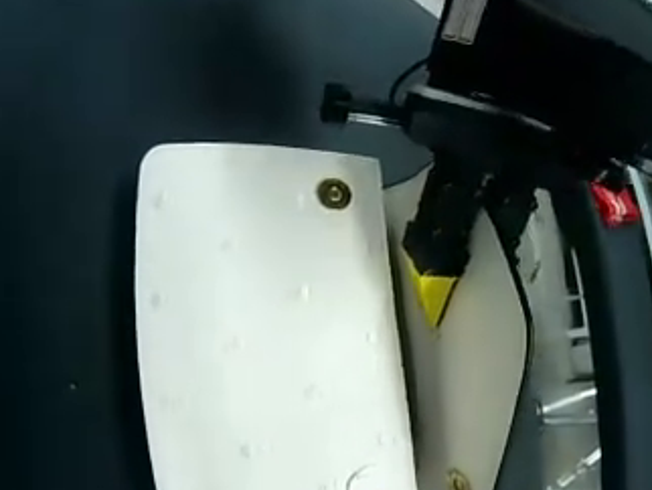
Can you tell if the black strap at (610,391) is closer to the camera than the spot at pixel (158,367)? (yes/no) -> No
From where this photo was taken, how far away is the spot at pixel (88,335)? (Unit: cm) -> I'd estimate 20 centimeters.
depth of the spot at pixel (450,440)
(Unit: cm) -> Close to 18 centimeters.
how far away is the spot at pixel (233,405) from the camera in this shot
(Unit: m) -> Roughly 0.18 meters from the viewpoint.
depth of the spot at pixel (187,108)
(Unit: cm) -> 28 centimeters.
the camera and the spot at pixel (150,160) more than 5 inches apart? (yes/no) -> Yes
